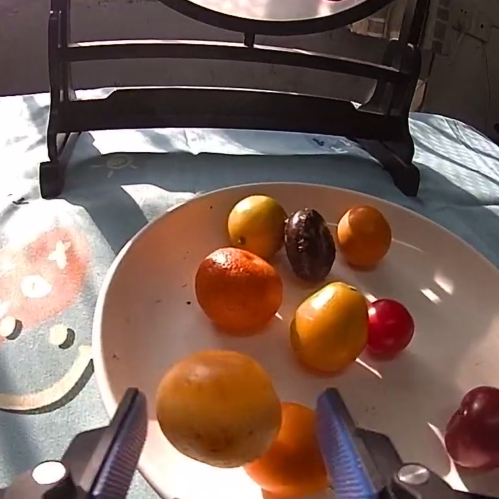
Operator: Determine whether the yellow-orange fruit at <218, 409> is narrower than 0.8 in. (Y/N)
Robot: N
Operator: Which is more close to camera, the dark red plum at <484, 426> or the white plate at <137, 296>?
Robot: The dark red plum is closer.
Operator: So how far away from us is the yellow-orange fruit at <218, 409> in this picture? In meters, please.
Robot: It's 0.097 m away.
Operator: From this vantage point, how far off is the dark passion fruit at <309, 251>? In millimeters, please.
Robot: About 225 mm from the camera.
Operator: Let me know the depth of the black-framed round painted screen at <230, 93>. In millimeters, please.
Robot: About 350 mm from the camera.
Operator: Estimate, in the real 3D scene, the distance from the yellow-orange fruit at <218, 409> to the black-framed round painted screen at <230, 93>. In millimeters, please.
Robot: Around 333 mm, point to point.
